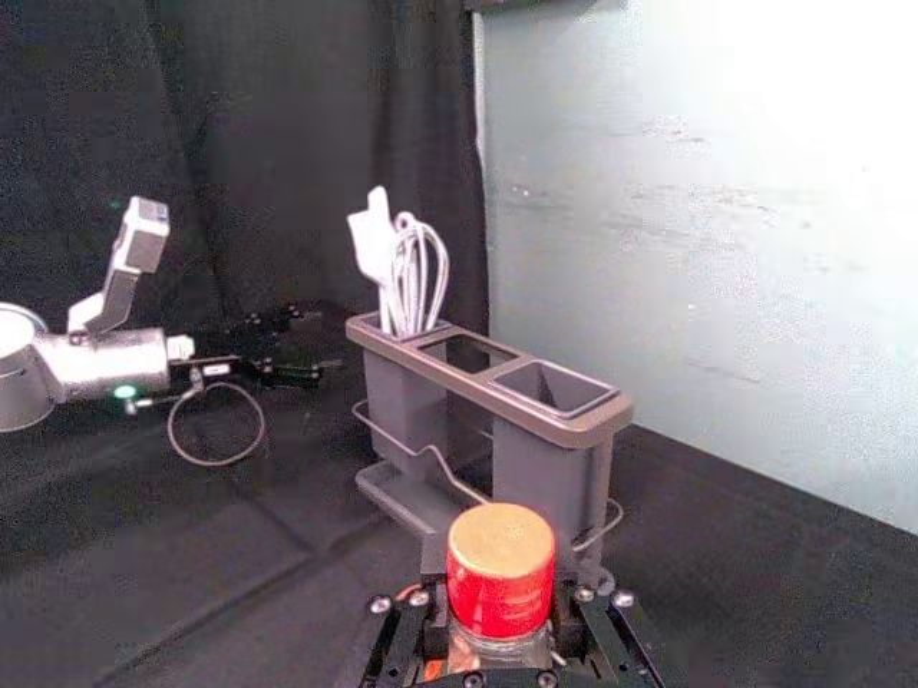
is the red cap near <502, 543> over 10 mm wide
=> yep
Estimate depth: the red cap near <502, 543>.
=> Seen from the camera, the red cap near <502, 543> lies at a depth of 12.8 cm.
